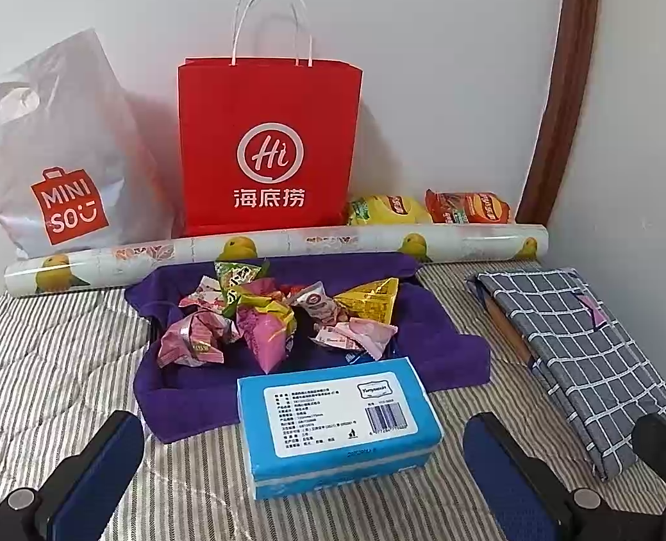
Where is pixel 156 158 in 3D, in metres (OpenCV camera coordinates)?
(-0.272, -0.182, 0.558)

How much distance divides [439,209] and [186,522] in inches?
24.18

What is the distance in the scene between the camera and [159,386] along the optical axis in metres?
0.32

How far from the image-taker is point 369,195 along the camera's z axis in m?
0.71

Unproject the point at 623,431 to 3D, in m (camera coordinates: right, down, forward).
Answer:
(0.348, 0.177, 0.342)

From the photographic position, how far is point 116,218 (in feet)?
1.45

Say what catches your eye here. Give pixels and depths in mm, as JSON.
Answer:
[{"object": "red paper bag", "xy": [269, 146], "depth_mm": 481}, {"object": "blue tissue box", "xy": [340, 429], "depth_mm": 282}, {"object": "yellow chip bag", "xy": [384, 210], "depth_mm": 631}, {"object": "white MINISO plastic bag", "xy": [67, 159], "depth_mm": 372}, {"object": "yellow triangular packet", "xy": [375, 297], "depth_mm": 439}, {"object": "orange chip bag", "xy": [468, 207], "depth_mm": 693}]

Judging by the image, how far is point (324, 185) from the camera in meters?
0.53

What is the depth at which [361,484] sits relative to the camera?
303 mm

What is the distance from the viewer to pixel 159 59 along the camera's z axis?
478mm

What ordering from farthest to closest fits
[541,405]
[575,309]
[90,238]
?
1. [575,309]
2. [90,238]
3. [541,405]

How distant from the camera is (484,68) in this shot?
625mm

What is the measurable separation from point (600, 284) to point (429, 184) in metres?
0.41

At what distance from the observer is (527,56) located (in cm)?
62.6

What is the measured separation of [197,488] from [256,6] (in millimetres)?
605

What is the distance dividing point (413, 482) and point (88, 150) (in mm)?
488

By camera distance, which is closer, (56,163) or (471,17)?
(56,163)

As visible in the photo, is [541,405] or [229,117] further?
[229,117]
